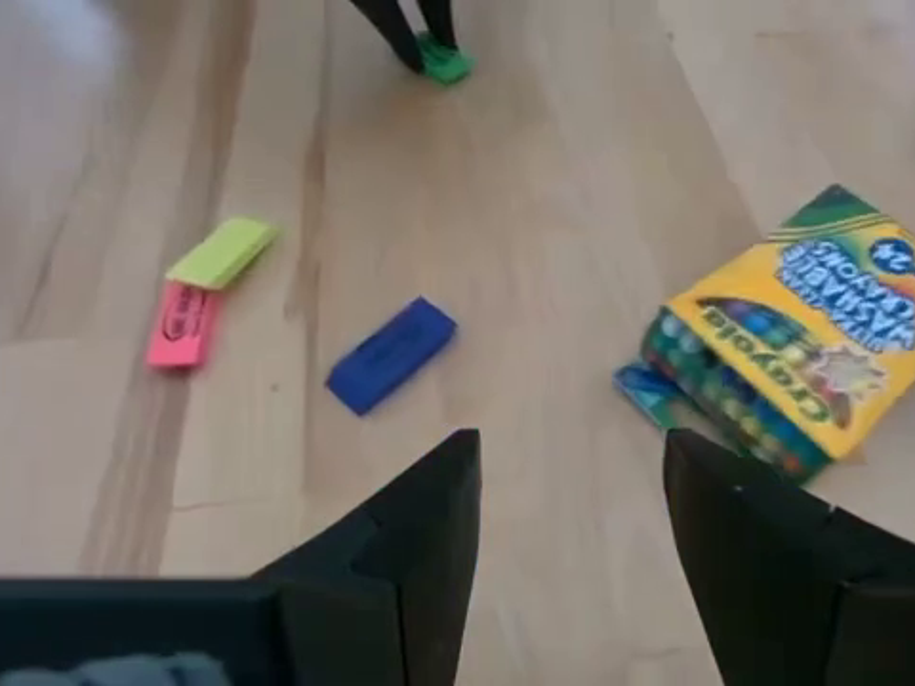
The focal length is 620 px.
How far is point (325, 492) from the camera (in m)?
0.208
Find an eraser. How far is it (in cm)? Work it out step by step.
Position in the image: (376, 368)
Edge pixels: (340, 398), (441, 311)
Span in pixels = sqrt((441 - 340)**2 + (398 - 311)**2) = 133 px
Real span ~ 5.0 cm
Distance = focal length * real span / span in pixels = 620 * 5.0 / 133 = 23.3 cm
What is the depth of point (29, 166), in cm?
30.1
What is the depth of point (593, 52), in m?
0.336
